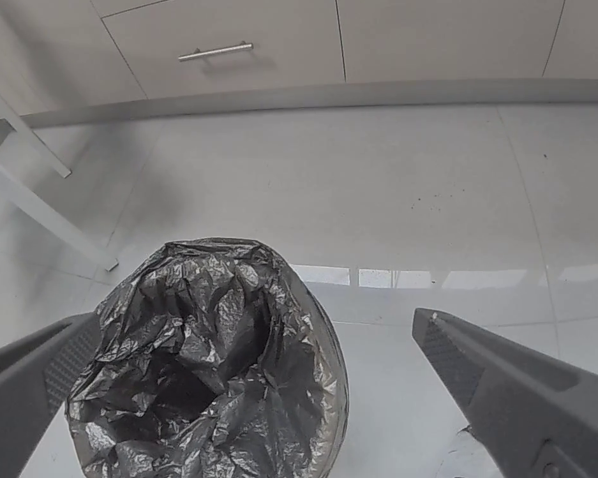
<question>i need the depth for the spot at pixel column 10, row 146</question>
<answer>Approximately 88.6 cm</answer>
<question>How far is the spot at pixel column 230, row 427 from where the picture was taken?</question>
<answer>Approximately 24.9 cm</answer>
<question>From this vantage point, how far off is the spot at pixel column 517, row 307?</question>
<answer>Approximately 46.6 cm</answer>
